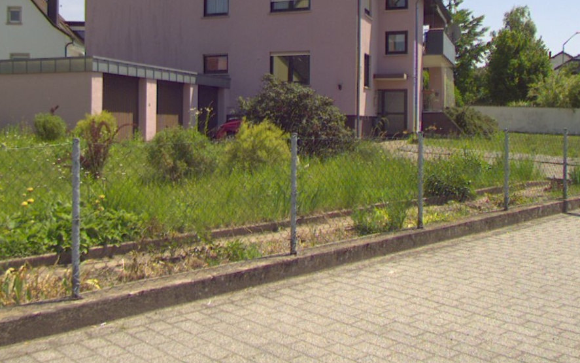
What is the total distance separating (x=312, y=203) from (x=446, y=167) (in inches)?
137

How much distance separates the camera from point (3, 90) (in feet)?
60.4

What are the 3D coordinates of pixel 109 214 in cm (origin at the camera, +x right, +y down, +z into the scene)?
(-180, 33, 638)

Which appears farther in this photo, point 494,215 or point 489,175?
point 489,175

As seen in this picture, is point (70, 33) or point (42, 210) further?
point (70, 33)

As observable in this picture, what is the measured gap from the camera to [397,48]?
94.5 feet

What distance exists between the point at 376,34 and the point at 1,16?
27950mm

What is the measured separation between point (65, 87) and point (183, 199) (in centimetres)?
1202

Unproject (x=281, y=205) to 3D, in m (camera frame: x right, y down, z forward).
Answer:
(-0.12, 0.28, 8.02)

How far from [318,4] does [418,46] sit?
578cm

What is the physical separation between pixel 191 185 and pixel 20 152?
16.1ft

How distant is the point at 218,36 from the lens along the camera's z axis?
26528mm

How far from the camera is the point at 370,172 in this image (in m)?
10.2

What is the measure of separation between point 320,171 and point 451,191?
6.84 feet

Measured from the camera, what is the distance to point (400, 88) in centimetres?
2880

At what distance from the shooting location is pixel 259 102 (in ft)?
42.2

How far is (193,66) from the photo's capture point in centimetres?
2698

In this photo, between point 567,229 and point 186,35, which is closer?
point 567,229

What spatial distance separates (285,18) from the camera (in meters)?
25.5

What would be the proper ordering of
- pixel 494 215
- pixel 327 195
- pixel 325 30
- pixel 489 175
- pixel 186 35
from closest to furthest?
1. pixel 494 215
2. pixel 327 195
3. pixel 489 175
4. pixel 325 30
5. pixel 186 35

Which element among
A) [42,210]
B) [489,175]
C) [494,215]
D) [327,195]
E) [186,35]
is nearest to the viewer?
[42,210]

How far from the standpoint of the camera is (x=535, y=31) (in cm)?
6011

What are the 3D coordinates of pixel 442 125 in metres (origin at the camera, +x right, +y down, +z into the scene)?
(6.94, -2.53, 30.97)
